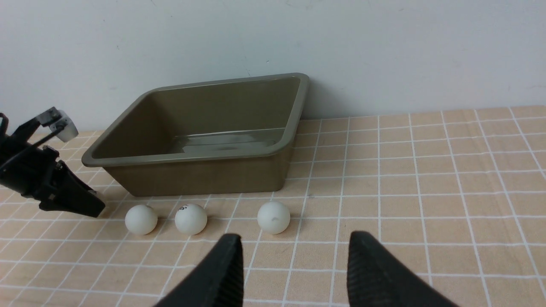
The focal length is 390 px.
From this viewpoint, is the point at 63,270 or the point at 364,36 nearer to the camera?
the point at 63,270

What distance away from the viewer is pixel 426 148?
54.9 cm

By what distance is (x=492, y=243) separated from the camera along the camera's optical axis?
40.2 centimetres

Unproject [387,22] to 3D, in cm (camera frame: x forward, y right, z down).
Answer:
(55.4, 15.1, -19.7)

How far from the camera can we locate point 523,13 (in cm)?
50.7

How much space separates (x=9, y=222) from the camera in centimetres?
62.1

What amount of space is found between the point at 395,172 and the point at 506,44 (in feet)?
0.776

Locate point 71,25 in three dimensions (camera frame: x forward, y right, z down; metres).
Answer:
(0.685, -0.371, -0.238)

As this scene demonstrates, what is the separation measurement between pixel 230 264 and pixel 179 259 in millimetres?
408

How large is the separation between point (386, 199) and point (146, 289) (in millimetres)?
307

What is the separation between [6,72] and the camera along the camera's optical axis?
79.5 cm

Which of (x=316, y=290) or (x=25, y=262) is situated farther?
(x=25, y=262)

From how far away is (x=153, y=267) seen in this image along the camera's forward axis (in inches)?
18.77

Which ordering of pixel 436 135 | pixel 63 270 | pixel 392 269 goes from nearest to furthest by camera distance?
pixel 392 269 < pixel 63 270 < pixel 436 135

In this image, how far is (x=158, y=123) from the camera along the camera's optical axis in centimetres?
69.5

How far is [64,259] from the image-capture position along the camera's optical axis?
0.523m

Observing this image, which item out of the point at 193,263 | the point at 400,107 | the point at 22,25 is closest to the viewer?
the point at 193,263

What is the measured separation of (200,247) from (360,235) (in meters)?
0.406

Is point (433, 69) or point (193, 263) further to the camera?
point (433, 69)

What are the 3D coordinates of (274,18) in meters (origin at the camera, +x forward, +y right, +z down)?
(0.590, -0.011, -0.216)

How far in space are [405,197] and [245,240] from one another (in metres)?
0.204

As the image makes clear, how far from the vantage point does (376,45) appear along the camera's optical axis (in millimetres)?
579

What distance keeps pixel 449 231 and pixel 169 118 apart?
0.506 metres
